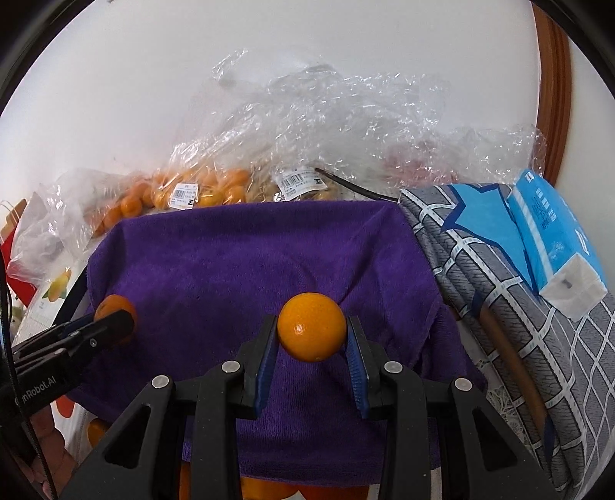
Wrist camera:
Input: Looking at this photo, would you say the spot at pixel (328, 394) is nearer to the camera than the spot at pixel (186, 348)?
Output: yes
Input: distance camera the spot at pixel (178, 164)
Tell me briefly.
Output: The distance from the camera to the spot at pixel (178, 164) is 0.30 m.
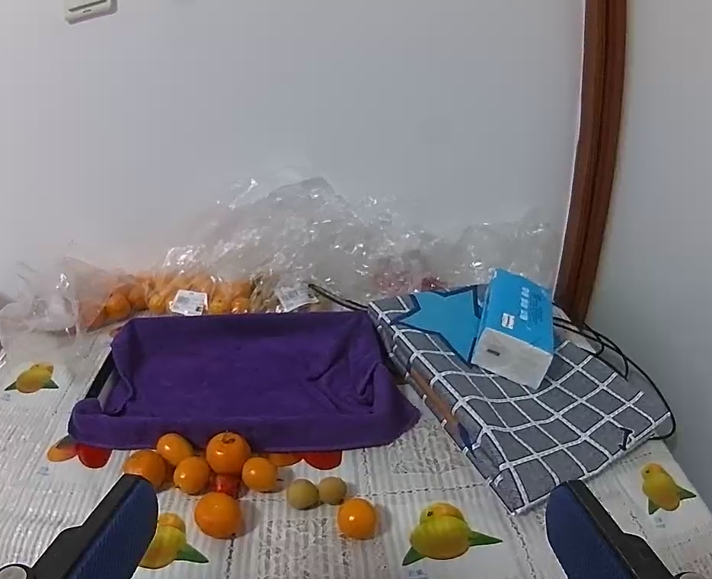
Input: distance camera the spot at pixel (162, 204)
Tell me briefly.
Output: The distance from the camera to the spot at pixel (162, 204) is 0.70 m.
